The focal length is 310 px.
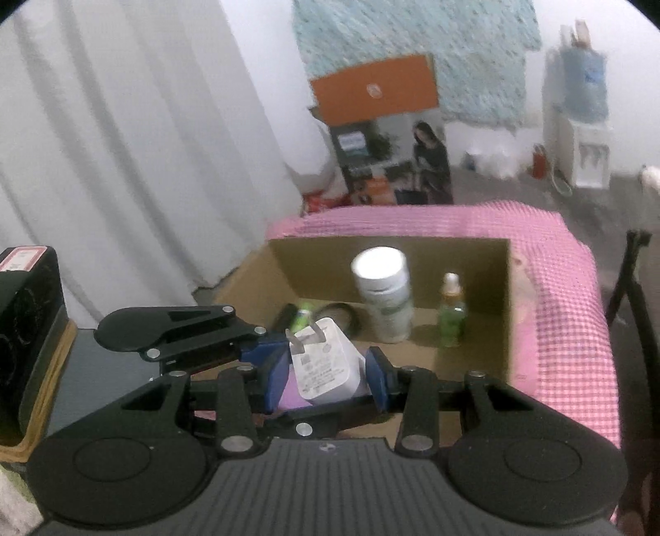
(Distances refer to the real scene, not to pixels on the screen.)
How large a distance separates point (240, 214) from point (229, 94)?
0.614 m

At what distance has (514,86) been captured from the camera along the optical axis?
1.167 meters

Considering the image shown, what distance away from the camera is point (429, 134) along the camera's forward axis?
3.310 ft

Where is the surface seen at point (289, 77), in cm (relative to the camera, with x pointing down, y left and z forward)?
(-110.9, 20.5, 140.2)

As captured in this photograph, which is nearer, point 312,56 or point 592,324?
point 592,324

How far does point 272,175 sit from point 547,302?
1.429 m

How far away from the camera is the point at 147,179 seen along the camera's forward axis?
1071 millimetres

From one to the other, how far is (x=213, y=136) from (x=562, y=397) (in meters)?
1.552

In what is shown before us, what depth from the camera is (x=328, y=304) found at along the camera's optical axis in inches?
17.06

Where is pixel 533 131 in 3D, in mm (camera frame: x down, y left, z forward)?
(-837, -1142, 1288)

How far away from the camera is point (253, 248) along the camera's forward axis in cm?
158.2

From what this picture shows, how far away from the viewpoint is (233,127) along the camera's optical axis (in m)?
1.352

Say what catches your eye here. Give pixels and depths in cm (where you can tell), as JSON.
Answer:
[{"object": "small green dropper bottle", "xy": [452, 318], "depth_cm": 30.3}, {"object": "open cardboard box", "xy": [505, 289]}, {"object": "white-lidded jar", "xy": [384, 297], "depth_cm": 31.3}]

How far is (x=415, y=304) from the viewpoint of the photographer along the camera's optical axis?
0.388 meters

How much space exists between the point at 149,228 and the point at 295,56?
123.9 centimetres

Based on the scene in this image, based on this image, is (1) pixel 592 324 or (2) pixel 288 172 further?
(2) pixel 288 172

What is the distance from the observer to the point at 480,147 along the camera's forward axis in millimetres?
1501

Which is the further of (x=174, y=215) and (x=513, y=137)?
(x=513, y=137)
